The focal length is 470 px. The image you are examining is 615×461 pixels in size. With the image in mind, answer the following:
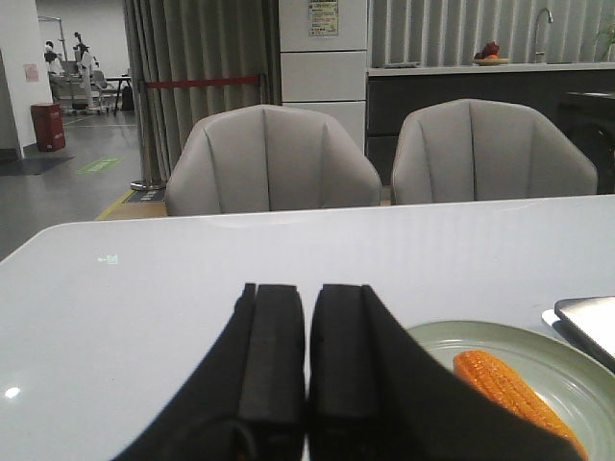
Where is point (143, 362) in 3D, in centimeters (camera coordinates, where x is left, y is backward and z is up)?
(15.7, -45.3, -14.7)

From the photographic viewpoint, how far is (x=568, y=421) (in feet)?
1.171

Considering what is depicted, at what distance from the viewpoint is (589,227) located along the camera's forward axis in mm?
768

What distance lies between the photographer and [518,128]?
3.885ft

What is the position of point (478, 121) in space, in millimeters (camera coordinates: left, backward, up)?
(-436, -1216, 225)

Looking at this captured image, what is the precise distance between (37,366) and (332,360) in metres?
0.462

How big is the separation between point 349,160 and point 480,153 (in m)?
0.363

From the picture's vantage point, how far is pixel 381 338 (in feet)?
0.289

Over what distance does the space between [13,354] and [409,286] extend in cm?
43.5

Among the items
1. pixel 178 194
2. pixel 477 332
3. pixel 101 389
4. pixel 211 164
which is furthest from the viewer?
pixel 211 164

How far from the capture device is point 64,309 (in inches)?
21.80

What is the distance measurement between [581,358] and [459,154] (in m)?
0.867

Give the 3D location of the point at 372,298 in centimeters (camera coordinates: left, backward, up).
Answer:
(-1.4, -10.7, -2.0)

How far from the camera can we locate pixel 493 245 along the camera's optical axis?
2.310 feet

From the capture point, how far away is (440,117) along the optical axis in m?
1.203

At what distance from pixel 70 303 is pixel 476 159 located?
992mm

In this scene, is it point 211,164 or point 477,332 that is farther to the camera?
point 211,164

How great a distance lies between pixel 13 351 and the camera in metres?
0.475

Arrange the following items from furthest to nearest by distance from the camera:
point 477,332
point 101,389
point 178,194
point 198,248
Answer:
point 178,194
point 198,248
point 477,332
point 101,389

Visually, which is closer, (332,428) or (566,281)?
(332,428)

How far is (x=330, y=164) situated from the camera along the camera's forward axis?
111.9 cm

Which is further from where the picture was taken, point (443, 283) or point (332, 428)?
point (443, 283)
